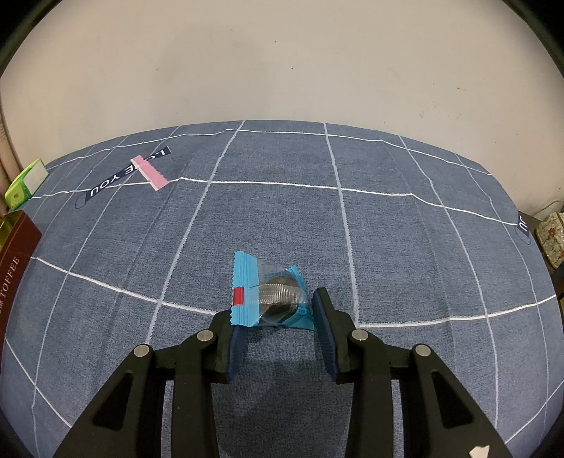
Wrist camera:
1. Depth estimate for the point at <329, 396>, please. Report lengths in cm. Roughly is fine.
roughly 9 cm
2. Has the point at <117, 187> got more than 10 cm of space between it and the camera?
yes
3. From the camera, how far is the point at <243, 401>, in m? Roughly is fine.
roughly 0.09 m
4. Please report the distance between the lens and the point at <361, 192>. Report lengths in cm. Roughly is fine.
roughly 19 cm
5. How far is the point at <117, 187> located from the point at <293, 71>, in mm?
roughly 287 mm
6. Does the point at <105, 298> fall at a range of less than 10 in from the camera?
yes
